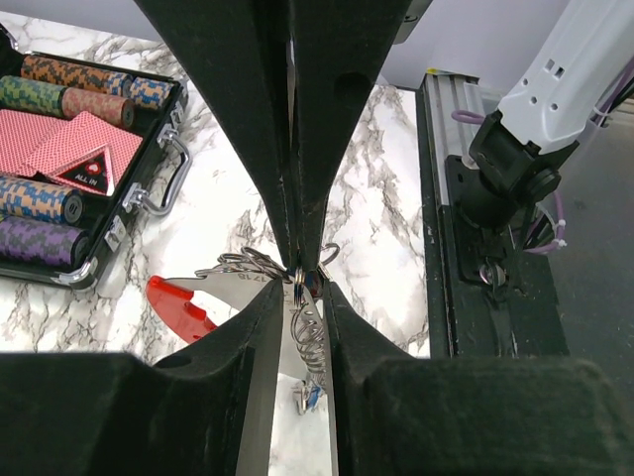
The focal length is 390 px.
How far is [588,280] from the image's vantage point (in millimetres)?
455

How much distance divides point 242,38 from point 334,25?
0.054ft

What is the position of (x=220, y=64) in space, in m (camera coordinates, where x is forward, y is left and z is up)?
(0.074, 0.019, 0.034)

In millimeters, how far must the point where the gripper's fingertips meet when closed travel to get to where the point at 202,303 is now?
249

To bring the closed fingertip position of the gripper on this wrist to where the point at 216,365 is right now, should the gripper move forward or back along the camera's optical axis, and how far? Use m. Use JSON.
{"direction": "back", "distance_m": 0.076}

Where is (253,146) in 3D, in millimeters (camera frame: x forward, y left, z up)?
(95, 16, 24)

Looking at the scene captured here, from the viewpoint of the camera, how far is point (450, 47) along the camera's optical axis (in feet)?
2.024

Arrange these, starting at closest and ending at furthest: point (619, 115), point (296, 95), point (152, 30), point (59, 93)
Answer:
point (296, 95), point (59, 93), point (152, 30), point (619, 115)

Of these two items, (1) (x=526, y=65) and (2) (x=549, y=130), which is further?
(1) (x=526, y=65)

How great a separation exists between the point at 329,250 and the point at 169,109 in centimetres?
25.3

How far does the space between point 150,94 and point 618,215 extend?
0.633m

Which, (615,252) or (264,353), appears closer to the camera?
(264,353)

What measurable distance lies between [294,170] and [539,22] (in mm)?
653

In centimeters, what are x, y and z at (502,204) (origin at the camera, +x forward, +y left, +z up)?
(42.7, -20.2, 4.2)

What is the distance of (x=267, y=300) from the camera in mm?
121

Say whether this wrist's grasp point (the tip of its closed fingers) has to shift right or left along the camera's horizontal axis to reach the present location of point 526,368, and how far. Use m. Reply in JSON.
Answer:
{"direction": "right", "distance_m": 0.024}

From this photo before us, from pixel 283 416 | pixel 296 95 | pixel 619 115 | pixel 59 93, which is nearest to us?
pixel 296 95

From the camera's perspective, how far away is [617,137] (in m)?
0.629

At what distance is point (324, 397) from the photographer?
34.0 centimetres

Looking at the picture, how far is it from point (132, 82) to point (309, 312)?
45.0 cm

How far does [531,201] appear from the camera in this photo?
388mm

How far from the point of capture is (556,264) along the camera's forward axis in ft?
1.513

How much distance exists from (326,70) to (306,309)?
11.2cm

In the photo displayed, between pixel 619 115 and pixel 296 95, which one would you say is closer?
pixel 296 95

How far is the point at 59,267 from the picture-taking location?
33.9cm

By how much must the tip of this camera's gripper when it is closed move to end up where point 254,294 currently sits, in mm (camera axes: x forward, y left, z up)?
(23, 23, -4)

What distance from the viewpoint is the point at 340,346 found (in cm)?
8.7
